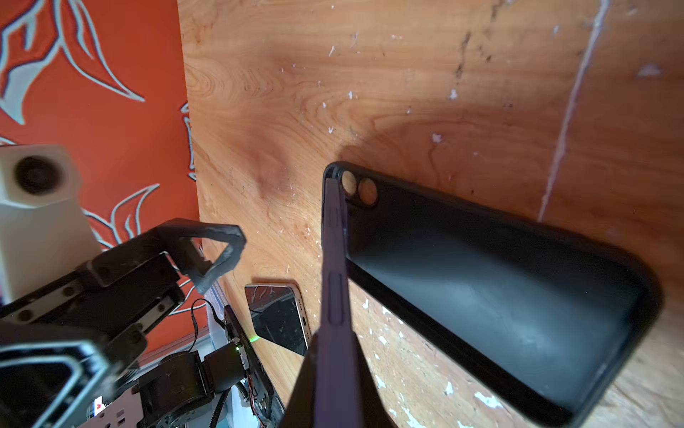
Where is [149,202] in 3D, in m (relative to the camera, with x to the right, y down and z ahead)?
(-0.410, -0.010, 0.532)

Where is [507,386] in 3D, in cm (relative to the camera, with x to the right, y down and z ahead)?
(7.6, 7.3, 10.5)

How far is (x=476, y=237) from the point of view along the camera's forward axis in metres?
0.105

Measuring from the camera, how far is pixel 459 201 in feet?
0.365

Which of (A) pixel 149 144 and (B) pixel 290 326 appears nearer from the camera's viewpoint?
(B) pixel 290 326

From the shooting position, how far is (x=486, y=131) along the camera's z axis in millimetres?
100

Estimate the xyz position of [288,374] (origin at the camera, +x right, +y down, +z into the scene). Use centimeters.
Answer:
(-6.0, 20.3, 31.0)

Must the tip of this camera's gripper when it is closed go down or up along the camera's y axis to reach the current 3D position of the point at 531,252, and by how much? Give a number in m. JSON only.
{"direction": "up", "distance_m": 0.034}

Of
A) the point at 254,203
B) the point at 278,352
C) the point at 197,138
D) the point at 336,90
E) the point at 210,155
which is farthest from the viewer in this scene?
the point at 197,138

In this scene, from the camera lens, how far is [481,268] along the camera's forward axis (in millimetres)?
105

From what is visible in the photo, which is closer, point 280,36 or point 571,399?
point 571,399

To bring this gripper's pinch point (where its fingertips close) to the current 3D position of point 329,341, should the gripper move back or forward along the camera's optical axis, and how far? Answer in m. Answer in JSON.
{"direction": "back", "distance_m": 0.025}

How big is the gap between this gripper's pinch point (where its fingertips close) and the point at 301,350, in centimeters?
18.4

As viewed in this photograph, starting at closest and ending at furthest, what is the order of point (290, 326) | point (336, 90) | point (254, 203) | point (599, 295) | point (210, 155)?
point (599, 295) → point (336, 90) → point (290, 326) → point (254, 203) → point (210, 155)

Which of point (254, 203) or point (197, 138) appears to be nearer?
point (254, 203)

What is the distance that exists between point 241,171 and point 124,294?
0.180 meters

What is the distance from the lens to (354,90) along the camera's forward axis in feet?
0.492

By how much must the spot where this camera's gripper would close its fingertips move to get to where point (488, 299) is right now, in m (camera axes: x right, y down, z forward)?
(0.069, -0.012, 0.011)

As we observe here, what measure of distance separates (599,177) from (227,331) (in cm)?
55.5

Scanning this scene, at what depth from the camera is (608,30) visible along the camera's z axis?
0.237 ft

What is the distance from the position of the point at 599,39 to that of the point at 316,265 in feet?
0.652

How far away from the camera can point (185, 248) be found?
0.654ft

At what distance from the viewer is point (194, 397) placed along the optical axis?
35.3cm

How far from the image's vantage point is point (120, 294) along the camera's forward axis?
170 mm

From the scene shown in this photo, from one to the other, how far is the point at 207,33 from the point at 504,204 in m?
0.399

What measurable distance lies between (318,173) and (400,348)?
0.130 metres
